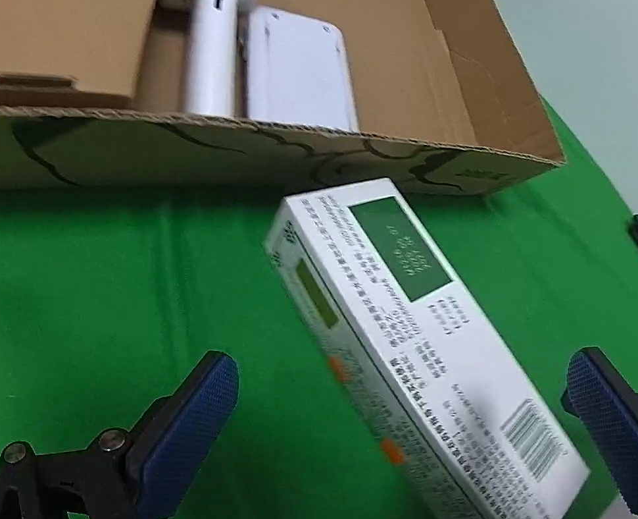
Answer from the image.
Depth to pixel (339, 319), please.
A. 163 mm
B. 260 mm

A. 163 mm

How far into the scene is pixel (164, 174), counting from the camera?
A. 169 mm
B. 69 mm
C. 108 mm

A. 169 mm

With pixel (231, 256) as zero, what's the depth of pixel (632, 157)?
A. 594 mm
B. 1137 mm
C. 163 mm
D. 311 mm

D. 311 mm

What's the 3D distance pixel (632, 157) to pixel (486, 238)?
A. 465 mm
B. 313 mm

A. 465 mm

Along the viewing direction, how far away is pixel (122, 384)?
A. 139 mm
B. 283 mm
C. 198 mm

A. 139 mm

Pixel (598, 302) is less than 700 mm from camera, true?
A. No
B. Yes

B. Yes

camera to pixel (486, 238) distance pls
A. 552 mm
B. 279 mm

B. 279 mm

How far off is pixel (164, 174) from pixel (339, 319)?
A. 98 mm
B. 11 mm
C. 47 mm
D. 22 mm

A. 98 mm

